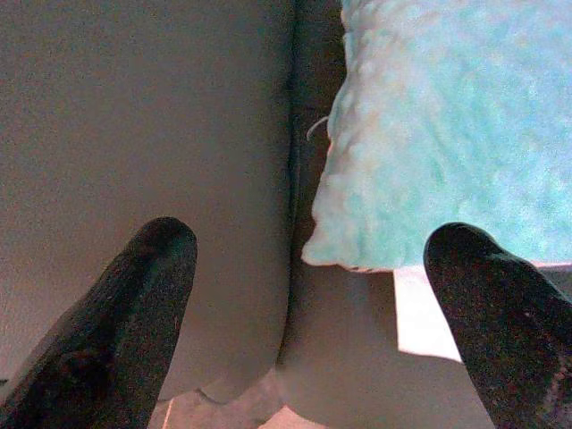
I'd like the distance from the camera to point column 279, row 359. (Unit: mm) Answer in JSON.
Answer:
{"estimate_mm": 241}
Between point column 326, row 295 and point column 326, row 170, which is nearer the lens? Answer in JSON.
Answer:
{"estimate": "point column 326, row 170"}
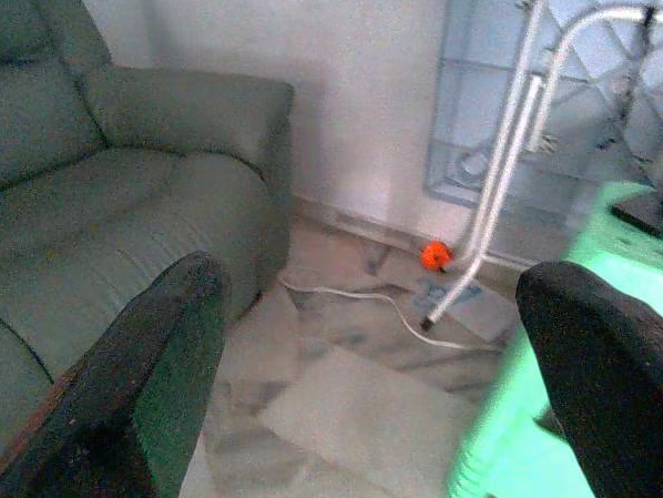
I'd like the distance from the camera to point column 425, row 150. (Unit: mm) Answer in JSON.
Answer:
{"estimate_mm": 1173}
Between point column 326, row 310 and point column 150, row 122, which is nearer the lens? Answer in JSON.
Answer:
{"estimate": "point column 150, row 122"}
